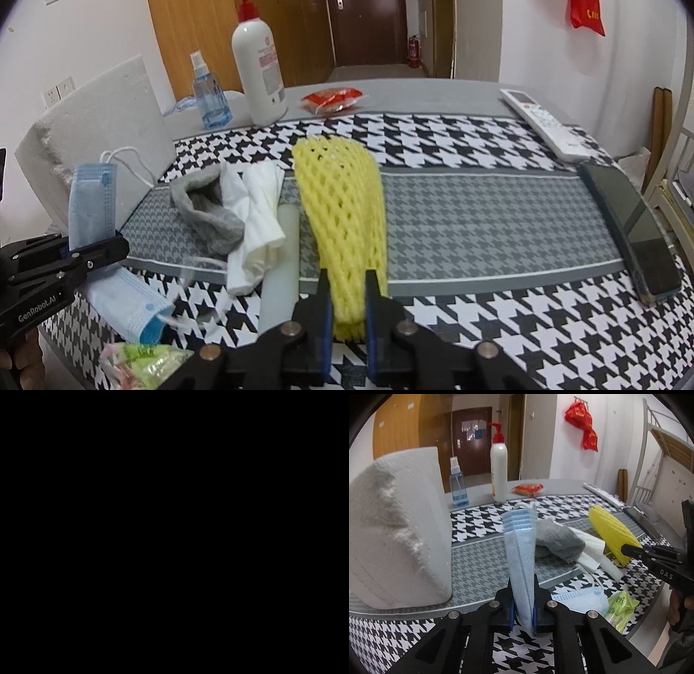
Q: From this vantage point, how far off is the checkered table at (487, 523) (inches)? Roughly is fine.
A: 10 inches
Q: From this vantage point, how far off is the houndstooth table at (482, 566) (inches)? Roughly is fine.
A: 7 inches
Q: From this vantage point, how far off is the folded blue mask at (520, 553) (inches)? Roughly is fine.
A: 3 inches
Q: From this vantage point, how far off is the surface at (622, 579) (inches)? Roughly is fine.
A: 6 inches
Q: From this vantage point, how far off is the surface at (454, 562) (inches)? Roughly is fine.
A: 7 inches
